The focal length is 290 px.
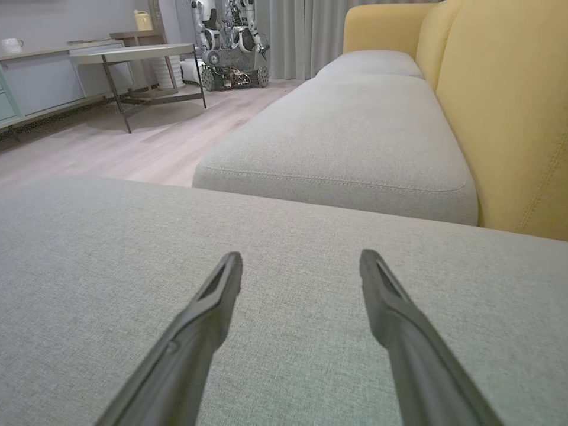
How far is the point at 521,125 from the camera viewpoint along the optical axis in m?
0.43

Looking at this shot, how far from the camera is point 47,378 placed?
18.5 cm

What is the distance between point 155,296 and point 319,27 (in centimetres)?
377.6

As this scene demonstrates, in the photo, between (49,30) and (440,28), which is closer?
(440,28)

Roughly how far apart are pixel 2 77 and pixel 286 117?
6.624 ft

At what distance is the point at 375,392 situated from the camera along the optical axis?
161mm

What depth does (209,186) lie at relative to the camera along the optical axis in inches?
23.58

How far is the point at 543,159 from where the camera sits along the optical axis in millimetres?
380

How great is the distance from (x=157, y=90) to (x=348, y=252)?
336.7cm

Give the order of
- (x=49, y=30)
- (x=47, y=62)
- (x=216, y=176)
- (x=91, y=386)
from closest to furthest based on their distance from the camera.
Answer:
(x=91, y=386) < (x=216, y=176) < (x=47, y=62) < (x=49, y=30)

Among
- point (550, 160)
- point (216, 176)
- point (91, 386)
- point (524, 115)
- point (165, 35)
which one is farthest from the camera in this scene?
point (165, 35)

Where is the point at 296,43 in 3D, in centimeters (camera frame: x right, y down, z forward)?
(14.1, -193.6, 346.4)

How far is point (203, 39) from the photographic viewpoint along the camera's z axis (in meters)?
3.33

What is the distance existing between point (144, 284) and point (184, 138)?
1.76 meters

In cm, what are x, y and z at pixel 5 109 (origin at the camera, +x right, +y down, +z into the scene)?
(-168.1, -62.6, 179.6)

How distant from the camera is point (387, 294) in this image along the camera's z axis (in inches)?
3.25

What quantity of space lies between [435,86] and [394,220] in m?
1.24

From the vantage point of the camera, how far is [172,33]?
11.451ft

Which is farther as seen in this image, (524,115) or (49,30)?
(49,30)

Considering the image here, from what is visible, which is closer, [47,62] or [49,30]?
[47,62]

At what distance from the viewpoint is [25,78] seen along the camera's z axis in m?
1.89

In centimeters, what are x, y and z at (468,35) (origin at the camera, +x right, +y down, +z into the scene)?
(54.2, -52.2, 85.3)

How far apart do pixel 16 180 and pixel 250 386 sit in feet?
6.08
